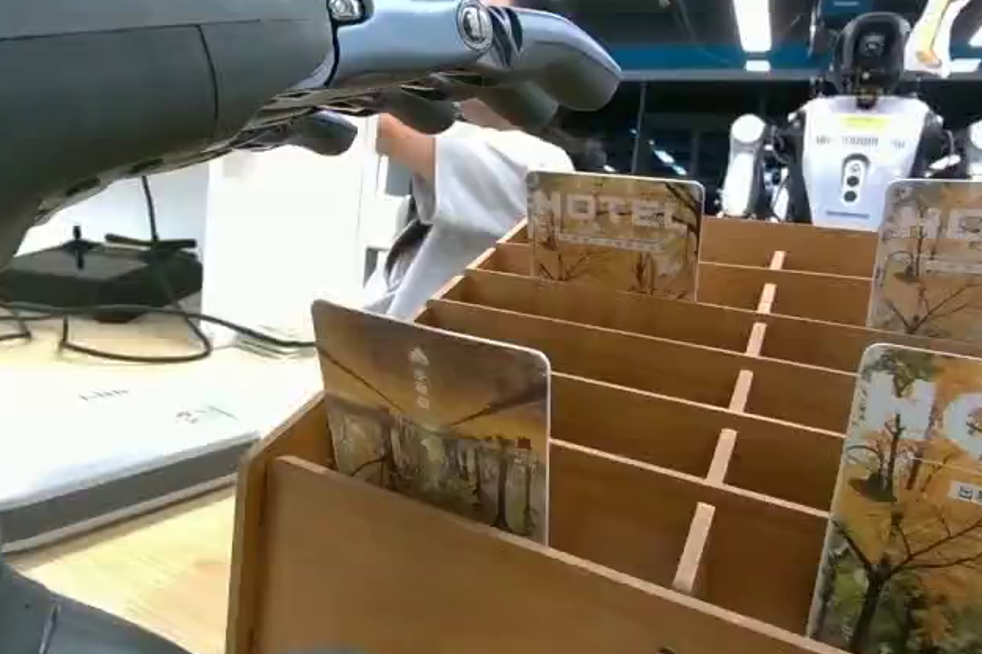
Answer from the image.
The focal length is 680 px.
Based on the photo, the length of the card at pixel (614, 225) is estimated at 5 cm.
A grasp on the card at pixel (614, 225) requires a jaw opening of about 3 cm.
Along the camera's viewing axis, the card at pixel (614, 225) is 18 cm out.
